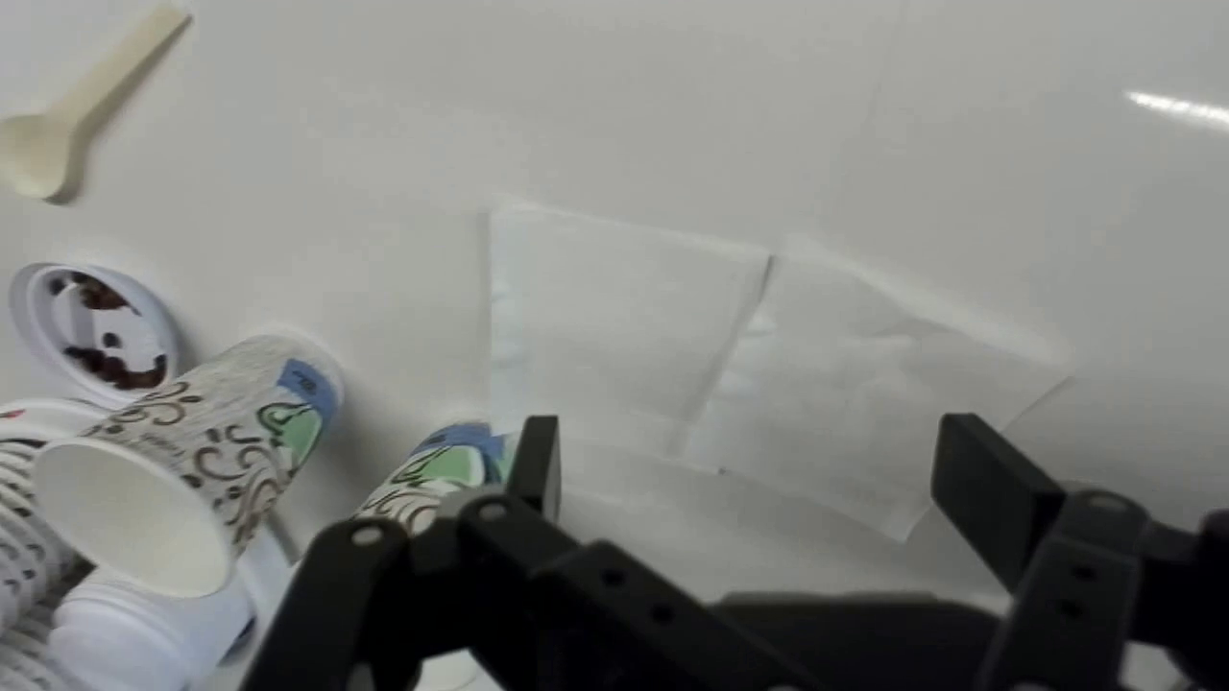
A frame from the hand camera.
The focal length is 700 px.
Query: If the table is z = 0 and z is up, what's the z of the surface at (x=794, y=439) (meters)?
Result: 0.000 m
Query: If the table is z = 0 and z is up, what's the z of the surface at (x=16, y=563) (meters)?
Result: 0.082 m
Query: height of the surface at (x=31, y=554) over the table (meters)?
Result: 0.074 m
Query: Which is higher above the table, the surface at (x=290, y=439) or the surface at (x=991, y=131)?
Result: the surface at (x=290, y=439)
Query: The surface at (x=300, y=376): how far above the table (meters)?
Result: 0.025 m
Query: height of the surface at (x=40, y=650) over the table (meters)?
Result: 0.096 m
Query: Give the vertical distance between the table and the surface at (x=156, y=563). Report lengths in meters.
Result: 0.108 m
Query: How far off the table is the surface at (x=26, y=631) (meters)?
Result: 0.090 m
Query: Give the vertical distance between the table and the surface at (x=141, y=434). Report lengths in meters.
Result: 0.103 m
